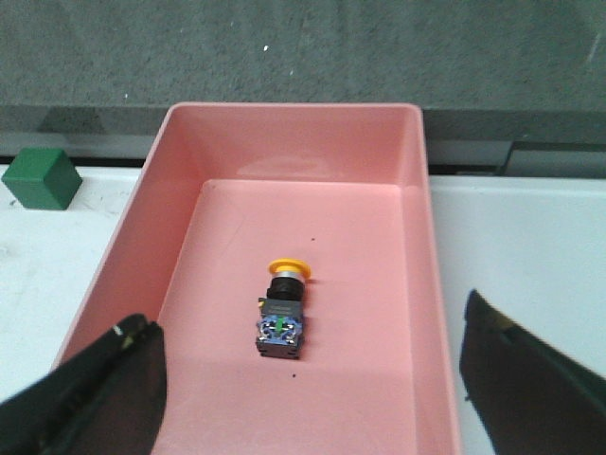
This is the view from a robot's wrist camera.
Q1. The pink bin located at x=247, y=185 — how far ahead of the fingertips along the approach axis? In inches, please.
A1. 15.6 inches.

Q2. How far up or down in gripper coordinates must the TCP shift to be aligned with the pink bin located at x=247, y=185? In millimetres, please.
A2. For the arm to point straight at the pink bin located at x=247, y=185, its up/down shift in the gripper frame is 78 millimetres down.

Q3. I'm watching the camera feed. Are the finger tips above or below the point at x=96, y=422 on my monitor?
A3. In the image, the finger tips are above the point at x=96, y=422.

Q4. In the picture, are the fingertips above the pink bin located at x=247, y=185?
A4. No.

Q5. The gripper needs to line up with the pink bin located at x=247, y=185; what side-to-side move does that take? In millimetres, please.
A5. For the pink bin located at x=247, y=185: 64 millimetres to the left.

